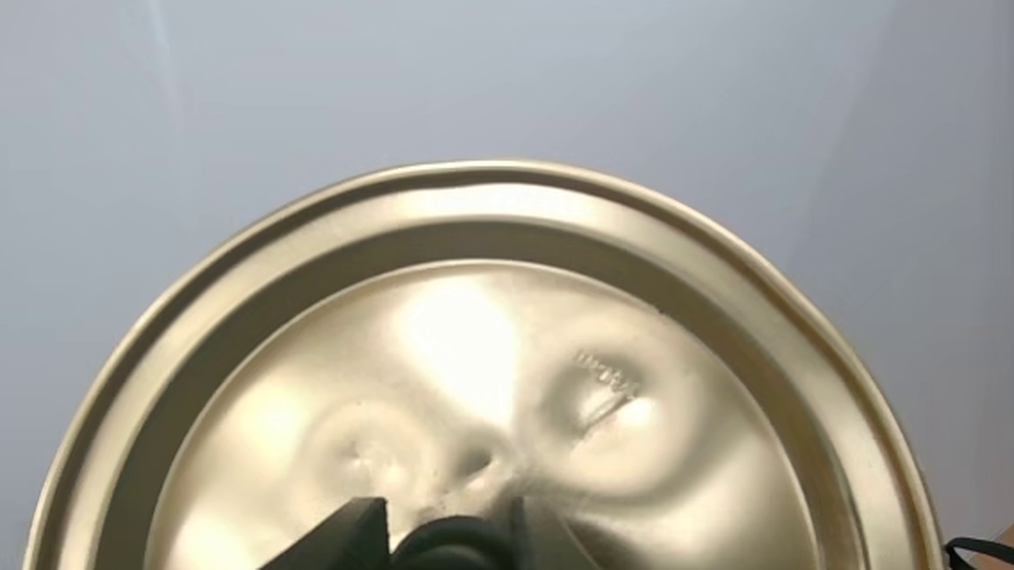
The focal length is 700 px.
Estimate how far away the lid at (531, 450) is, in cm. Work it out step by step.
Physical span ≈ 16.1 cm
Opposite edges: (90, 396), (926, 499)
Span in the image = √((926 − 90)² + (499 − 396)²) = 842 px
Distance = focal length × physical span / span in the image = 700 × 16.1 / 842 = 13.4 cm
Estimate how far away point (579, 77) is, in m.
0.464
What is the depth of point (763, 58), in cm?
50.7
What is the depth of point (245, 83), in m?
0.399
